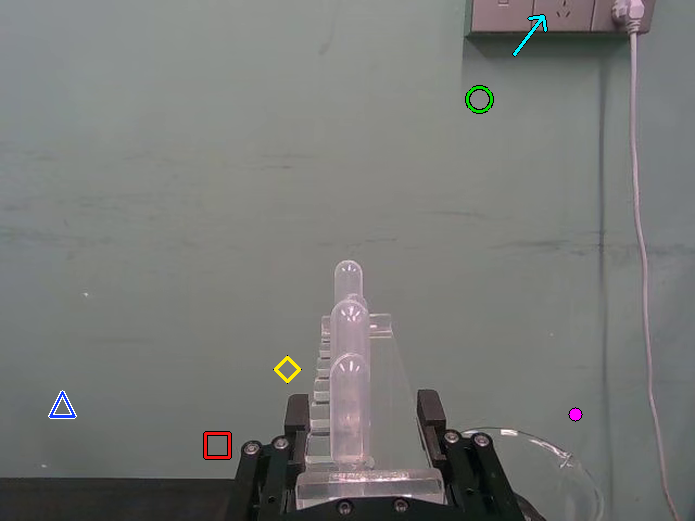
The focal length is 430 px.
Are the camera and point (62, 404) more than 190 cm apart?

no

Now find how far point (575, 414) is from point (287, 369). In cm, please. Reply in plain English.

The straight-line distance between point (287, 369) and point (575, 414) is 54.4 cm.

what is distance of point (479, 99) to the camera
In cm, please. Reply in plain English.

Point (479, 99) lies at roughly 65.2 cm from the camera.

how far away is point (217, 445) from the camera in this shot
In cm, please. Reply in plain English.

Measured from the camera, point (217, 445) is 82.2 cm away.

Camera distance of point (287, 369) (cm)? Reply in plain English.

The image puts point (287, 369) at a depth of 77.4 cm.

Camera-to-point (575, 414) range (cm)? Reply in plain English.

From the lens, point (575, 414) is about 79.5 cm away.

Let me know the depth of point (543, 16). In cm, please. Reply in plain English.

In camera coordinates, point (543, 16) has a depth of 59.7 cm.

